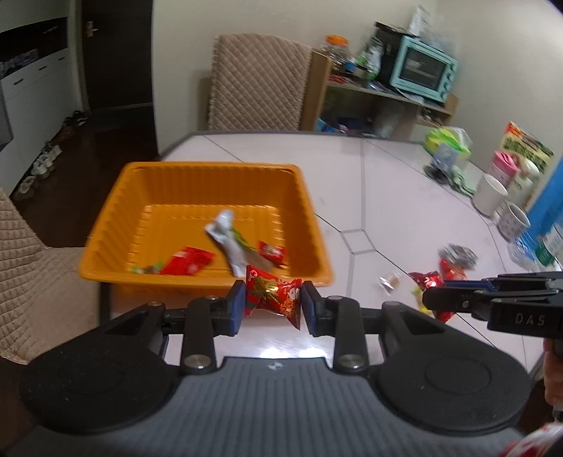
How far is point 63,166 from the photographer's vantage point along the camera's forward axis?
1.60 m

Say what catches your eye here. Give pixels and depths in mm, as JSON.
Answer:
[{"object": "silver-green sachet", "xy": [231, 242], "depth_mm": 333}, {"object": "teal toaster oven", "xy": [422, 69], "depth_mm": 1104}, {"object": "bright red patterned candy packet", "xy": [272, 296], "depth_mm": 146}, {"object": "small red candy", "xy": [271, 251], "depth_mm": 339}, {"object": "orange tray", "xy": [112, 210], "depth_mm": 293}]

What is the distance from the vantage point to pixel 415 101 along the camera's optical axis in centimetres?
111.7

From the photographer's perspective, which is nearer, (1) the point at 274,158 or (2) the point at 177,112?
(1) the point at 274,158

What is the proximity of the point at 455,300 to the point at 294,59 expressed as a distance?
1182mm

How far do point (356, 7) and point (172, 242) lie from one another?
1.50 m

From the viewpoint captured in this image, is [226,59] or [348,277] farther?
[226,59]

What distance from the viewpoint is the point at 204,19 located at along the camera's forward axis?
3.149ft

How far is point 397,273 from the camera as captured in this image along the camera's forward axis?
14.49 inches

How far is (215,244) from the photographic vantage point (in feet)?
1.18

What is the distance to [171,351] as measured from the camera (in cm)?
24.5

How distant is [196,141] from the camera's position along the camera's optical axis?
0.56m

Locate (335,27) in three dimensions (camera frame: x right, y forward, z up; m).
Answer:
(0.329, 1.102, 1.053)

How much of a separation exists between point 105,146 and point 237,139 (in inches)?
75.20

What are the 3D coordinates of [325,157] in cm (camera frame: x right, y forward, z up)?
(11.7, 58.6, 15.0)

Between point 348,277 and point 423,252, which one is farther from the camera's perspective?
point 423,252

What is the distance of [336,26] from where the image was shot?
1.10 m

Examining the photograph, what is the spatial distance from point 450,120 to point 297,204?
1.49 m
